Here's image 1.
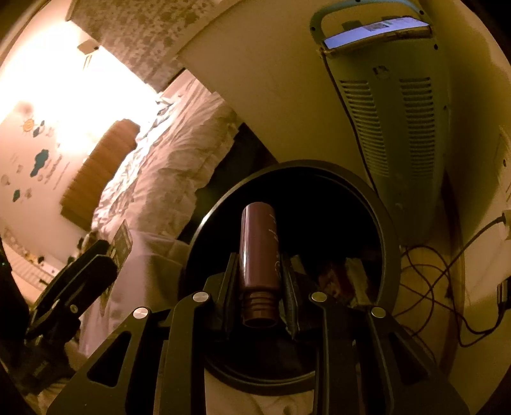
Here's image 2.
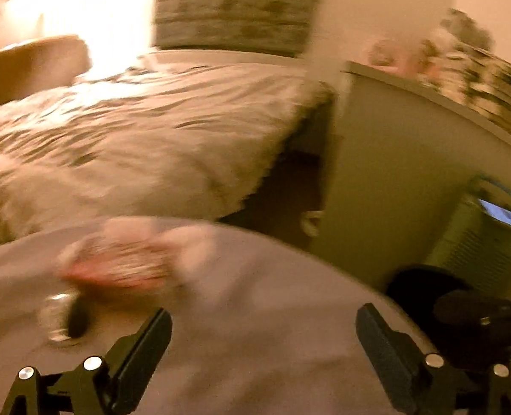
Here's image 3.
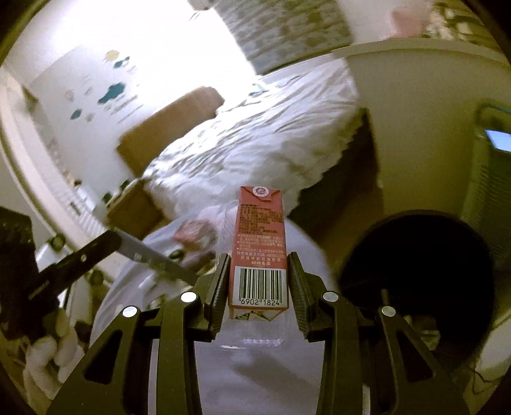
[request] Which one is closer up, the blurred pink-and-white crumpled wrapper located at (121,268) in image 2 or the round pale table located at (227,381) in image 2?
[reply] round pale table
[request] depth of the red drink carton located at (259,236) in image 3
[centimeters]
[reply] 12.1
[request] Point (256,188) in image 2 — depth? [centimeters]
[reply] 85.5
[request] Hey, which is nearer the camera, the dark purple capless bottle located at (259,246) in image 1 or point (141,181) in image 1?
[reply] dark purple capless bottle located at (259,246) in image 1
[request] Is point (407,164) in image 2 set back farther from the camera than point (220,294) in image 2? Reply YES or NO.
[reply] YES
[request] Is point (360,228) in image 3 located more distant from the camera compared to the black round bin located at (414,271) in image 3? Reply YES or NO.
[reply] YES
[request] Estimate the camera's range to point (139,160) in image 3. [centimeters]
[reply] 203.7
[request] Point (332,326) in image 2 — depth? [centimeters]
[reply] 17.5
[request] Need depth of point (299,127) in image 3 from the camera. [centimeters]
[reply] 79.2
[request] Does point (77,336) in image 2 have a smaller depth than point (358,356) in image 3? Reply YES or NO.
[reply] NO
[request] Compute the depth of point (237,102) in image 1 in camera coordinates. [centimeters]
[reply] 48.2
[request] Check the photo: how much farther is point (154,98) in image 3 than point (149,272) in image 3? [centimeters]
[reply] 164.8
